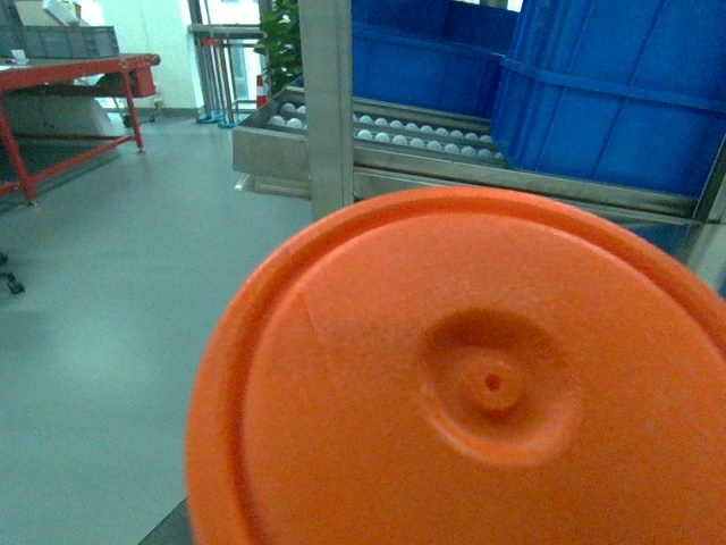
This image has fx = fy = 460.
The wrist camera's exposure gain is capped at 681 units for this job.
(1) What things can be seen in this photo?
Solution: There is a round orange plastic object, blue bins on a metal rack with white rollers, a red-framed table and a green plant.
(2) 900 millimetres — is the surface at (597, 43) closer than that to the camera?
Solution: yep
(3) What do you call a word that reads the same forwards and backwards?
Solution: A palindrome
(4) The point at (477, 385) is how far from the surface at (454, 330)? A rough figure will do. Spell it out.
Solution: nine millimetres
(5) Camera-to-surface at (689, 91) range? A rough figure will do. Spell it out.
Solution: seven hundred ten millimetres
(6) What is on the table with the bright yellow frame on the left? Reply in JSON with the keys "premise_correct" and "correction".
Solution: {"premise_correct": false, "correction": "The table on the left has a red frame, not a yellow one."}
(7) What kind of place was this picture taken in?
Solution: An indoor workshop or warehouse area
(8) How far does the camera sit from the point at (477, 385)? A rough figure will do. Spell it out.
Solution: seventy-two millimetres
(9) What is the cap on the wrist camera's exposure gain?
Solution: The exposure gain is capped at 681 units.
